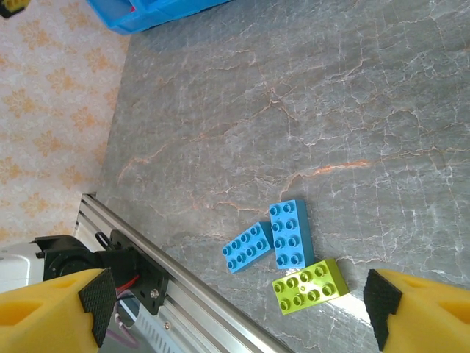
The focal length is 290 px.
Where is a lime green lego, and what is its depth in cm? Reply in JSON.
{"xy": [319, 283], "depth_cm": 24.9}
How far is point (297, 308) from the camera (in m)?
0.260
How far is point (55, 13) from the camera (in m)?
0.600
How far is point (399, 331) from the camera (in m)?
0.075
